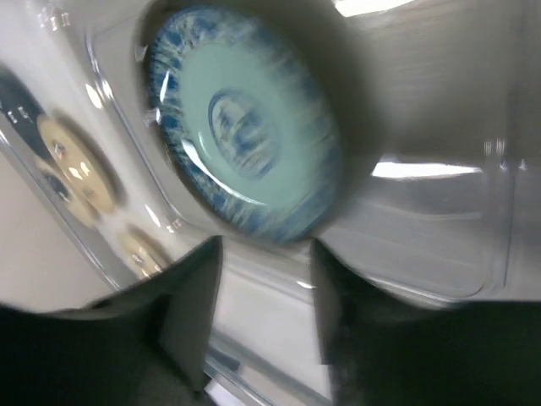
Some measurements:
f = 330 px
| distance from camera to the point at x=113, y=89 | 0.291 m. |
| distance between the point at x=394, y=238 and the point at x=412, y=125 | 0.068 m. |
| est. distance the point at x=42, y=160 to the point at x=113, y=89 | 0.395 m. |
